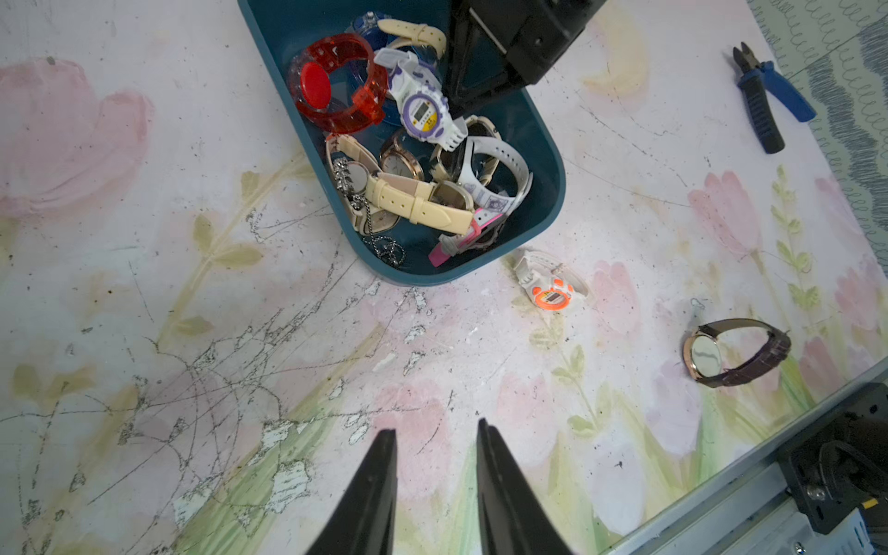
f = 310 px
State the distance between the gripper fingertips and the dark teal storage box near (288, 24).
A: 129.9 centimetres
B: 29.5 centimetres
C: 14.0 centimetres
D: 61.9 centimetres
B: 29.5 centimetres
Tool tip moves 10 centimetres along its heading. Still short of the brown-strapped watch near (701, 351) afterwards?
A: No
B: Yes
B: Yes
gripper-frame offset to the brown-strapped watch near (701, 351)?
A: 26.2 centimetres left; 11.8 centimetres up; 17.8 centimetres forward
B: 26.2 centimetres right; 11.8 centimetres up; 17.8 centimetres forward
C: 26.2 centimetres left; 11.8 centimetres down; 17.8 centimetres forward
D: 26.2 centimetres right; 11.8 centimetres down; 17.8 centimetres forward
D: 26.2 centimetres right; 11.8 centimetres down; 17.8 centimetres forward
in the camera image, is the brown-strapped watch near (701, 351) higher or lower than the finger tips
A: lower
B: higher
B: higher
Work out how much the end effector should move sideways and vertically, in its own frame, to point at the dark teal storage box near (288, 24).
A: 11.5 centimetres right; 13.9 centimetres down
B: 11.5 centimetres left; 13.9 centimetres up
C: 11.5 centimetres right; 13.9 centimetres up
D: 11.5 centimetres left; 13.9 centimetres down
B: 11.5 centimetres left; 13.9 centimetres up
